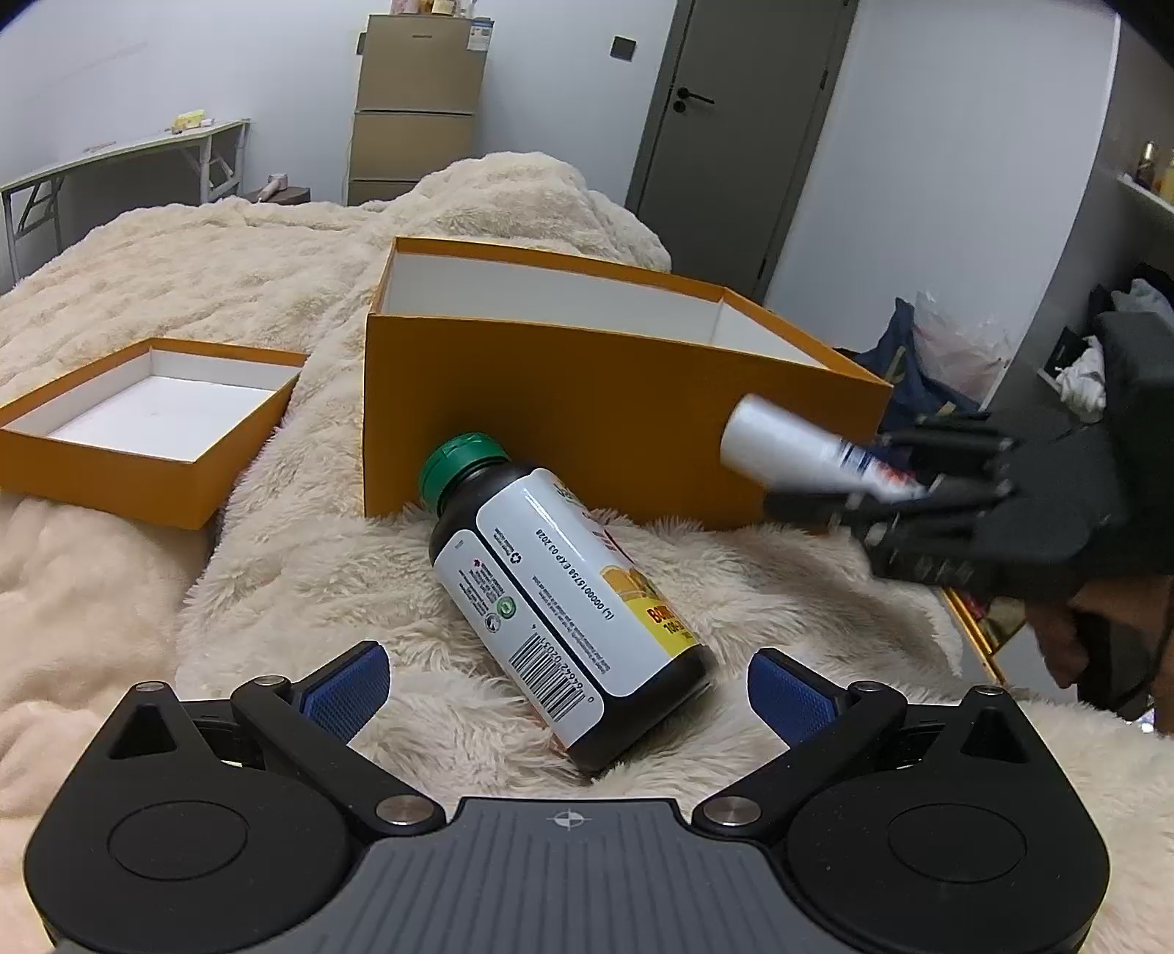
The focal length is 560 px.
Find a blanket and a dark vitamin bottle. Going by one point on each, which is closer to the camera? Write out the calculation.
Blanket: at (221, 294), depth ≈ 68.3 cm
Dark vitamin bottle: at (558, 595), depth ≈ 17.8 cm
Depths: 17.8 < 68.3
Answer: dark vitamin bottle
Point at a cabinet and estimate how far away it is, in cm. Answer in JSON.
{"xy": [415, 103], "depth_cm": 132.1}
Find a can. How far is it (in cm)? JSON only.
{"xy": [800, 448], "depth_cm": 22.9}
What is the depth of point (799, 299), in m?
2.24
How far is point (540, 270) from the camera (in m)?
0.40
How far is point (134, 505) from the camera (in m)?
0.28
